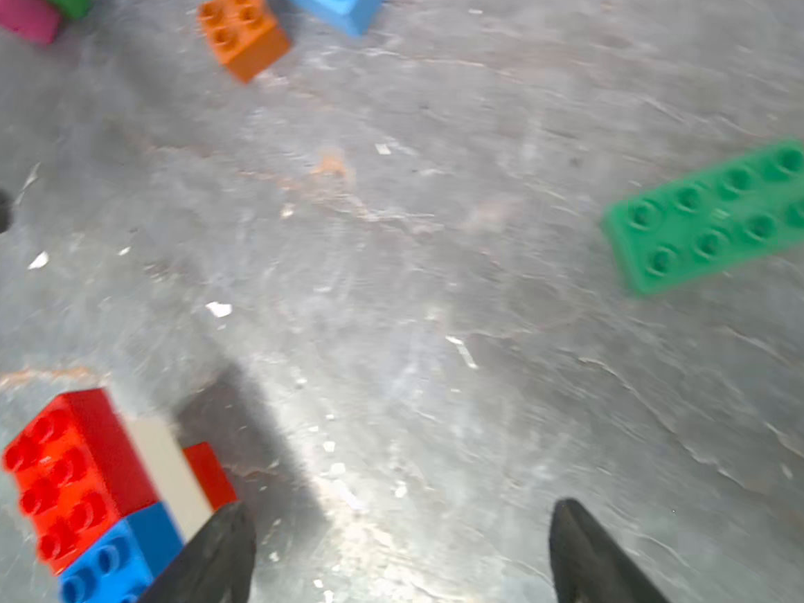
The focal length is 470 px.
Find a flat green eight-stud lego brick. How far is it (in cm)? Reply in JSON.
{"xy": [718, 217], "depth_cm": 15.8}
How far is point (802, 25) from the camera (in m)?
0.18
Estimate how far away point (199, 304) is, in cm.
22.5
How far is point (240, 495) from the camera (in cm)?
20.6
